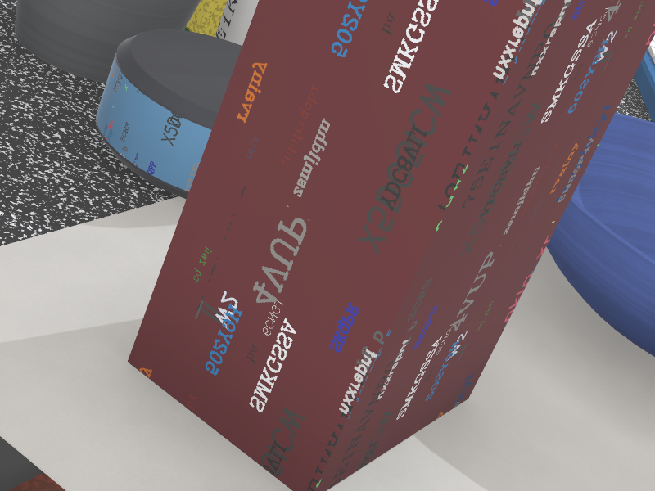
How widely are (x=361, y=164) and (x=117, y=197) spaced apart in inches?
6.37

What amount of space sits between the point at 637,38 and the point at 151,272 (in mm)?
165

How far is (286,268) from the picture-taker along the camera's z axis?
327mm

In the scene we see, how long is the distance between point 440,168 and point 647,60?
0.589 meters

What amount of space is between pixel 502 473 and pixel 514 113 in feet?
0.423

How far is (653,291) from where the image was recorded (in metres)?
0.439

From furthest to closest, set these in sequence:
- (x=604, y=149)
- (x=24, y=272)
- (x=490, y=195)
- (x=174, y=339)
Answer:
(x=604, y=149) → (x=24, y=272) → (x=174, y=339) → (x=490, y=195)

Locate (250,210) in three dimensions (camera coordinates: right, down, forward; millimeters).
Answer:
(-19, -9, 330)

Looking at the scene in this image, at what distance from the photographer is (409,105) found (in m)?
0.299

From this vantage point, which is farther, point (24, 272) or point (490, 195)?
point (24, 272)

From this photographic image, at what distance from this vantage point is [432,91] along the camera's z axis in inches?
11.64

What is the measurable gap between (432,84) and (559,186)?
3.30 inches

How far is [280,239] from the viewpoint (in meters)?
0.327

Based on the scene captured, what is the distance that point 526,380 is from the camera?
44.1cm

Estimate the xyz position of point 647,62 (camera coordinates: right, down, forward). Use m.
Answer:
(0.206, -0.118, 0.843)

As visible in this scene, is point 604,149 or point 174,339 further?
point 604,149

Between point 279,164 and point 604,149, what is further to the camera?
point 604,149

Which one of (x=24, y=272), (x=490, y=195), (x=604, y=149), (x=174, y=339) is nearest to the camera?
(x=490, y=195)

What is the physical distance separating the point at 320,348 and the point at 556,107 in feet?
0.275

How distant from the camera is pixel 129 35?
51.9cm

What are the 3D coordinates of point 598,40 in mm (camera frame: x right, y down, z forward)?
(67, -51, 322)

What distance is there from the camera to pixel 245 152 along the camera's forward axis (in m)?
0.327

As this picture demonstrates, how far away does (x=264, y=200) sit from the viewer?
12.87 inches
